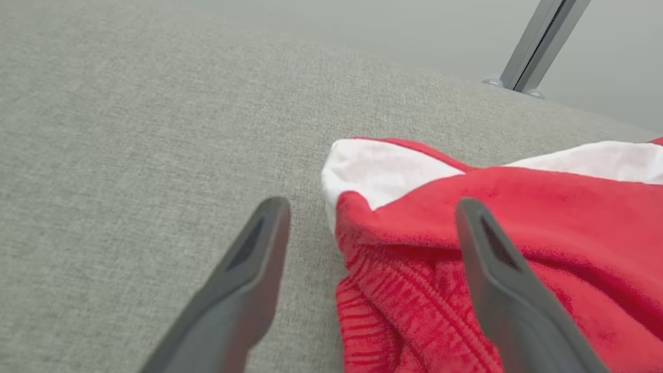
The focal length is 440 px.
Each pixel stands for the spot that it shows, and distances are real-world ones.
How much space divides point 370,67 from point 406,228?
0.710 feet

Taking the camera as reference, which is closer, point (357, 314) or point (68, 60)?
point (357, 314)

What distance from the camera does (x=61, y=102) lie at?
0.224 metres

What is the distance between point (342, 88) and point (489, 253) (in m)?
0.218

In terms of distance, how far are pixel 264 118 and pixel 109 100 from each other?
0.076m

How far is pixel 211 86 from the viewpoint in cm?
25.7

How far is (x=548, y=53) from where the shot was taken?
605 millimetres

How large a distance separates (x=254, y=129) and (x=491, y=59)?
19.56 inches

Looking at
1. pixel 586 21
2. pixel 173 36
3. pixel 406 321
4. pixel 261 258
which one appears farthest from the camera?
pixel 586 21

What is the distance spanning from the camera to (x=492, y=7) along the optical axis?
1.860 ft

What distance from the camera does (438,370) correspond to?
12.0cm

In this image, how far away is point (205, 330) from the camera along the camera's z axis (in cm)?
7.2

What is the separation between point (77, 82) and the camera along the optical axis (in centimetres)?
23.8

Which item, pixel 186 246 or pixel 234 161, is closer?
pixel 186 246

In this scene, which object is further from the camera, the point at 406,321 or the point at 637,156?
the point at 637,156

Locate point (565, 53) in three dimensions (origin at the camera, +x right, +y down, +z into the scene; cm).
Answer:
(34.4, -19.6, 59.9)

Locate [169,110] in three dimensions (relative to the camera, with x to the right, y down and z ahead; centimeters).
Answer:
(-8.1, -3.9, 23.3)

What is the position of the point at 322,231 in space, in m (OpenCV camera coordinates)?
(-0.003, 0.019, 0.190)

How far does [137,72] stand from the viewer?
25.5 centimetres

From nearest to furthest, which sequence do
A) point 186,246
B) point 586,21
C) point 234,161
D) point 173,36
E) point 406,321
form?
point 406,321 < point 186,246 < point 234,161 < point 173,36 < point 586,21

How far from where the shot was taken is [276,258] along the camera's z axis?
91 mm

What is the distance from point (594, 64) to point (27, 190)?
685 millimetres

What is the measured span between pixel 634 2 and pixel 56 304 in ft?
2.269
